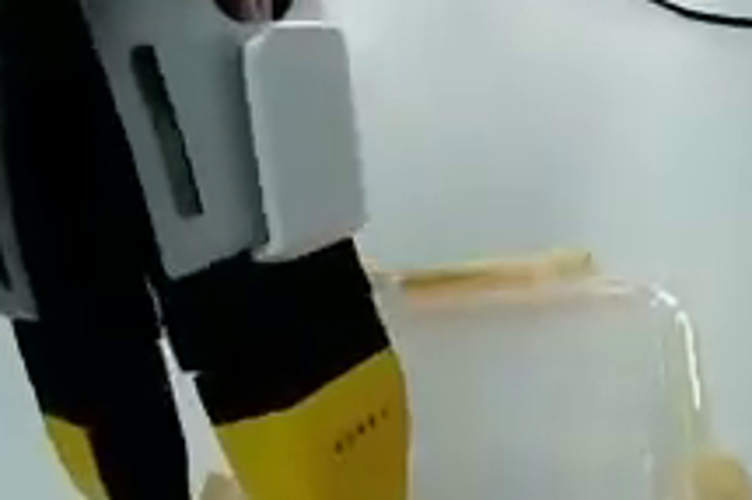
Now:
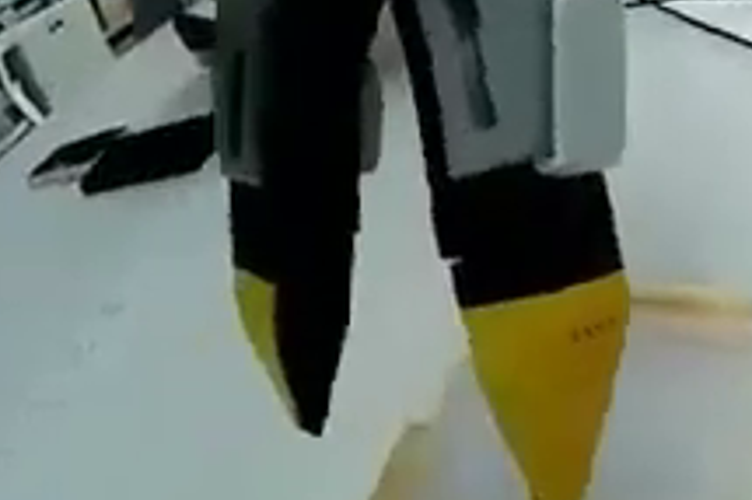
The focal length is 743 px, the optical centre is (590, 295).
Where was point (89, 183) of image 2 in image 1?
out of view
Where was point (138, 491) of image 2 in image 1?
out of view
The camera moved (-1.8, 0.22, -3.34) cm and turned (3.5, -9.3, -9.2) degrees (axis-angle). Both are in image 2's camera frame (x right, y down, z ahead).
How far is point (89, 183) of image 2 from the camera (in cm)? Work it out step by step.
Match in image 1: out of view, so can't triangulate
Depth by eye ≈ 57.1 cm
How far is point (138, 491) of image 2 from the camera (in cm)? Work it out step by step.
Match in image 1: out of view, so can't triangulate
Depth by eye ≈ 29.3 cm
